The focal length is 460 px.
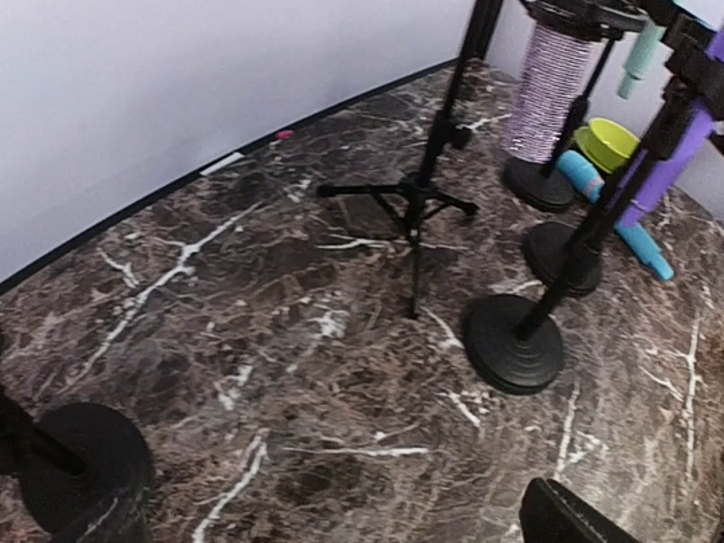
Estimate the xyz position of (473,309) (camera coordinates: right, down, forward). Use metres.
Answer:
(0.111, 0.037, 0.445)

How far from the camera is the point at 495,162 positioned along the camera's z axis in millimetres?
634

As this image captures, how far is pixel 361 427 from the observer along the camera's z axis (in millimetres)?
362

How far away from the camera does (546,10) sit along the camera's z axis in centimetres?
22.1

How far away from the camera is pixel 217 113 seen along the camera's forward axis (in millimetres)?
508

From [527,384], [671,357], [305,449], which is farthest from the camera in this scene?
[671,357]

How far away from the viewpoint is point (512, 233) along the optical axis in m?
0.543

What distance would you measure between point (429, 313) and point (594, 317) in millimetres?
206

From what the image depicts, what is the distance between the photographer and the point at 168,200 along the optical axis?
479 mm

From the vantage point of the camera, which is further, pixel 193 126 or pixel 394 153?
pixel 394 153

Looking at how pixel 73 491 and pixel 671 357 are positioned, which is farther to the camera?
pixel 671 357

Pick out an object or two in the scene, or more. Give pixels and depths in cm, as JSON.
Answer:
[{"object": "yellow bowl", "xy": [606, 142], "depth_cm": 70.9}, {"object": "tripod stand", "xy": [418, 205], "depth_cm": 45.1}]

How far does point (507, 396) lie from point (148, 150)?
449 millimetres

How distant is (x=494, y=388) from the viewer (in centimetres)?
40.5

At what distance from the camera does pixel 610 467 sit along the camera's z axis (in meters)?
0.370

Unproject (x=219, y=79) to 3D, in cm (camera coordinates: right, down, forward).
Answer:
(-16.0, -22.0, 47.7)

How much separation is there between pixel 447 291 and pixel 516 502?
219 millimetres

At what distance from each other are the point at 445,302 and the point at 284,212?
0.197 m
